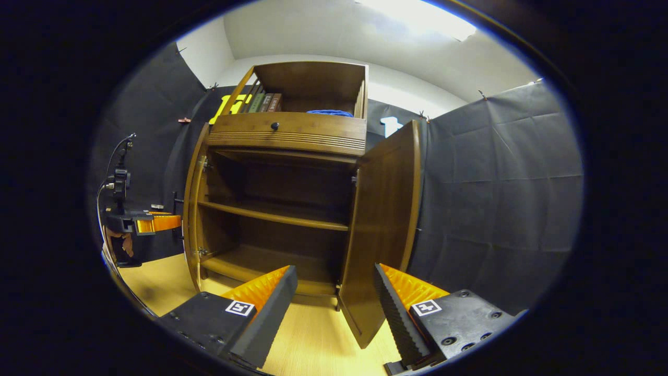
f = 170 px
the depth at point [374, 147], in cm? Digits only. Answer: 34.7
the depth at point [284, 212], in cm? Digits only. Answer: 57.1
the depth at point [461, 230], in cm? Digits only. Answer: 71.2
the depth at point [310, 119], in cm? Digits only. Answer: 47.7
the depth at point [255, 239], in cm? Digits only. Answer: 76.7
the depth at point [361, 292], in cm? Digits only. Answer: 28.7
